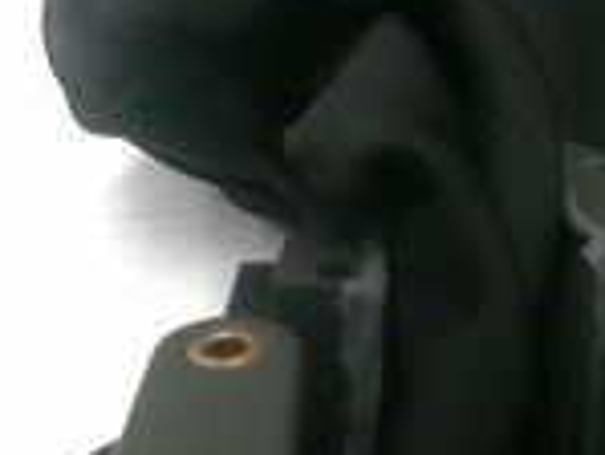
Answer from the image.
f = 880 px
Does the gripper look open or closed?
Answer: It's hard to tell, because dark material fills much of the view and the gripper's jaws can't be made out clearly.
How far away from the viewer does the spot at pixel <314, 46> sit? Use millimeters. Roughly is fine. Spell it out.
Answer: One hundred five millimetres
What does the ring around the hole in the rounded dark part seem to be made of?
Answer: It seems to be made of a brass- or copper-coloured metal.
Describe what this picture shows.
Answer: A blurry close-up shows folded black cloth against a bright white background, with a dark rounded part holding a brass-coloured ring near the bottom.
